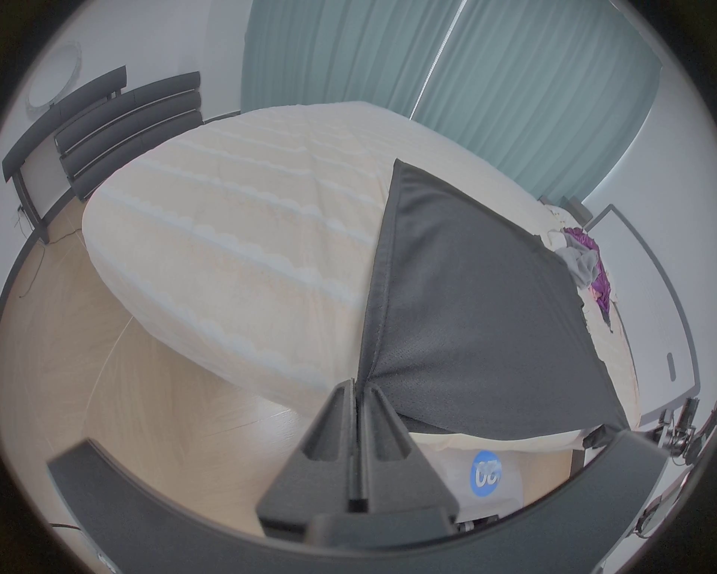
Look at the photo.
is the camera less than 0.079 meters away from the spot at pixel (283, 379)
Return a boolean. False
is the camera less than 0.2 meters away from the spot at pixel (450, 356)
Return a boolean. True
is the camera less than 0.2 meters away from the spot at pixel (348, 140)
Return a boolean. False
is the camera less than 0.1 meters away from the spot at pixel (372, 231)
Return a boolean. False
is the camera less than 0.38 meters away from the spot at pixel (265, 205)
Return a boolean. True
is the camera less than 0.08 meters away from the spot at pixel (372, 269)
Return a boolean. False
